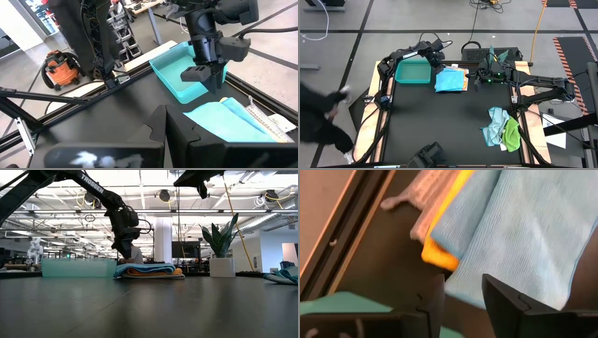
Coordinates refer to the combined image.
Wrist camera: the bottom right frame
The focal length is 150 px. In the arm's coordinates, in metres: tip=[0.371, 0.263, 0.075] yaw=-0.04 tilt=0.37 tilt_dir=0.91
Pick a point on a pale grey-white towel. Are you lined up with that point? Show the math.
Pale grey-white towel: pixel (460, 221)
Where the gripper would land: (453, 274)
Offset right in the image: about 0.005 m
Offset up in the image: about 0.048 m
Image right, in the arm's axes = (cos(yaw), sin(yaw)) = (cos(-0.04), sin(-0.04)) = (0.999, -0.040)
Image up, in the arm's axes = (-sin(yaw), cos(yaw)) = (0.040, 0.999)
Move = offset right * image right + offset up * image up = 0.005 * (0.999, -0.040) + 0.048 * (0.040, 0.999) = (0.007, 0.048) m
New position = tip + move = (0.371, 0.263) + (0.007, 0.048) = (0.378, 0.311) m
Distance to move = sqrt(0.007^2 + 0.048^2) = 0.049 m
Lined up (within 0.02 m)? 0.049 >= 0.02, so no
